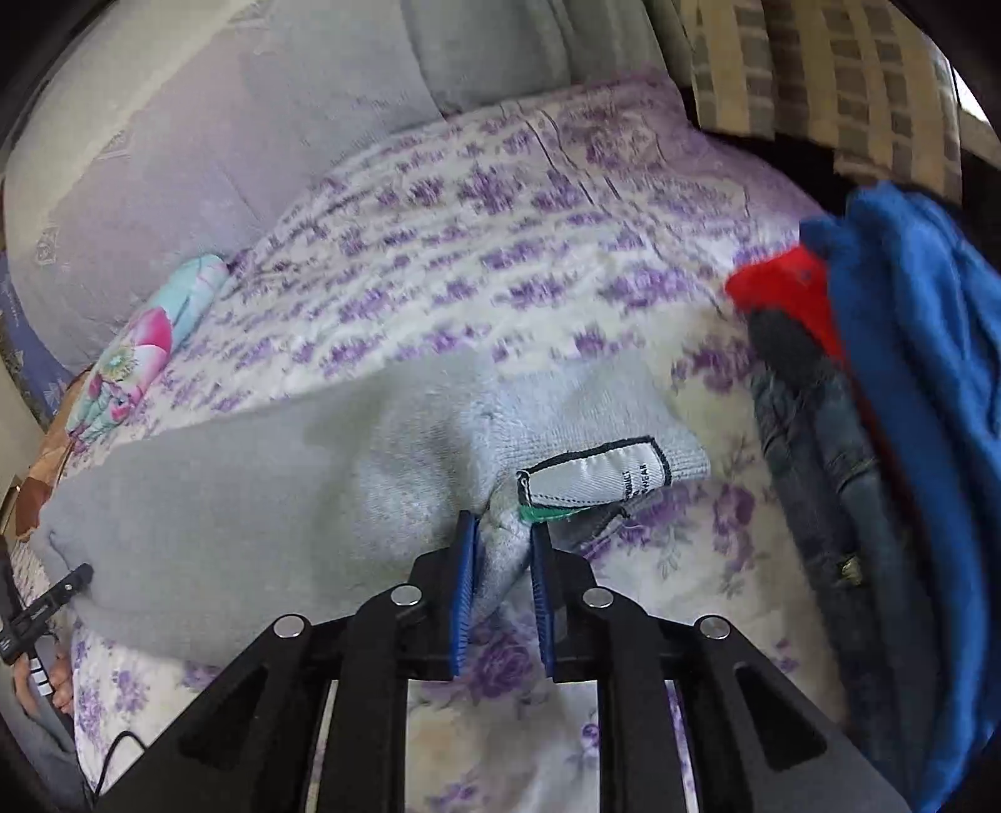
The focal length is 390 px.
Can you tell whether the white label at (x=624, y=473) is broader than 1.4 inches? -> no
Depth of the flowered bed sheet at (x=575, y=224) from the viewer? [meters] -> That's 0.368 meters.
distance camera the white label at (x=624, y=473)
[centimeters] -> I'd say 10.5 centimeters.
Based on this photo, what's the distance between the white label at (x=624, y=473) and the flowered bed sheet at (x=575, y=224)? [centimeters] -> Close to 35.2 centimeters.
